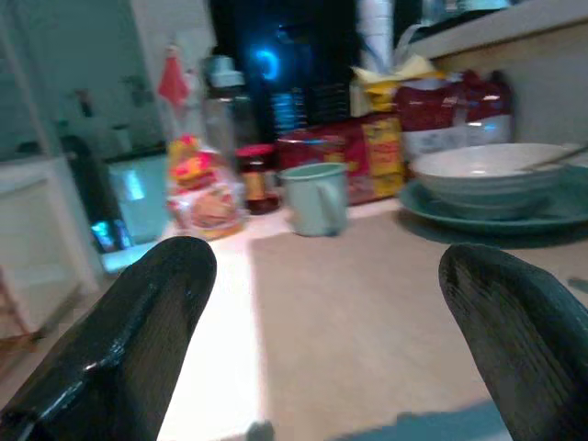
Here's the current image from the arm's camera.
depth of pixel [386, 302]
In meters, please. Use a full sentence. The range from the camera to pixel [386, 302] is 0.307m.
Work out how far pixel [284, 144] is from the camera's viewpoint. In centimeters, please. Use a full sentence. The z-distance from the camera to pixel [284, 144] is 54.0cm.
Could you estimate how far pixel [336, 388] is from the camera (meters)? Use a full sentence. Pixel [336, 388] lies at roughly 0.227m from the camera.
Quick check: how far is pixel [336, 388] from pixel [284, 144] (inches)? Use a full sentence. In the real scene, pixel [336, 388] and pixel [284, 144] are separated by 15.0in, point to point.
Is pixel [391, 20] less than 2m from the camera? Yep
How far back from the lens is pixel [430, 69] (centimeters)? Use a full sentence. From the lens, pixel [430, 69] is about 68.6cm away.
